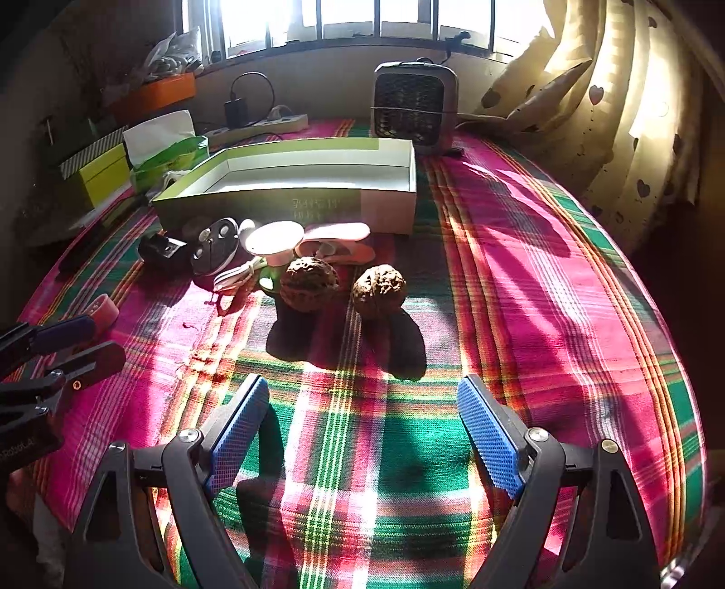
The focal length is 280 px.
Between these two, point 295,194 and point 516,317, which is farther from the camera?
point 295,194

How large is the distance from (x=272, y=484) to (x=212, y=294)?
0.410 feet

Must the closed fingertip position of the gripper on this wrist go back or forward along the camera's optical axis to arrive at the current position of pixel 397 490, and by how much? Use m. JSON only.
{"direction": "back", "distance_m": 0.039}

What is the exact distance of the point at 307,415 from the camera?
0.114 meters

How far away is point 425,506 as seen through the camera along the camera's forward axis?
0.085m

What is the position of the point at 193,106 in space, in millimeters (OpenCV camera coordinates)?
(-474, -562, 538)

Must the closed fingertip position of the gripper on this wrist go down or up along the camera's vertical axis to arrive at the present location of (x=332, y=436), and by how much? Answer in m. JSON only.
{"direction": "down", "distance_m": 0.019}

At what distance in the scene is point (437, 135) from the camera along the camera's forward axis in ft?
0.973

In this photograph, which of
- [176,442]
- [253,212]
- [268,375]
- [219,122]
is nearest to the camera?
[176,442]

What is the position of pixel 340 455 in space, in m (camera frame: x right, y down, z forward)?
(-0.008, 0.061, 0.101)

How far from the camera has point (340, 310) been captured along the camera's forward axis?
0.507 feet

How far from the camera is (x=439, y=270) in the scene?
0.576ft

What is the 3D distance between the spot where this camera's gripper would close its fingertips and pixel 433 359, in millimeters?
36

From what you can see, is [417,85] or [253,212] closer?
[253,212]

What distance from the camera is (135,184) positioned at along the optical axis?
0.293 meters

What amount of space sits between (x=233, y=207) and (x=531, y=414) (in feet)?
0.791

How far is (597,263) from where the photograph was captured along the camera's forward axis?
184 millimetres

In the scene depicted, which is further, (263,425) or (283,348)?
(283,348)

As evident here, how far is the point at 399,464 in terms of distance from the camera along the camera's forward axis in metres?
0.098

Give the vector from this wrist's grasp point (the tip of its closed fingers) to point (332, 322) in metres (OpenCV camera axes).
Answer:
(-0.016, -0.027, 0.020)

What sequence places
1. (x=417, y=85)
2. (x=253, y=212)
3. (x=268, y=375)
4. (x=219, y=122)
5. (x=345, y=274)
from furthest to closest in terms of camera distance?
(x=219, y=122)
(x=417, y=85)
(x=253, y=212)
(x=345, y=274)
(x=268, y=375)

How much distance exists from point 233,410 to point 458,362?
4.07 inches

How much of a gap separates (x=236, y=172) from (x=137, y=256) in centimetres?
17.3

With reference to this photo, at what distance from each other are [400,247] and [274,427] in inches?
5.54

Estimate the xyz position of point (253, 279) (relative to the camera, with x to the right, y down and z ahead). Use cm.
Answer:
(-6.9, -1.6, 17.2)

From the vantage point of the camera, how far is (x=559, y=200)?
267 mm

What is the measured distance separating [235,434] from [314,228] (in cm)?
13.4
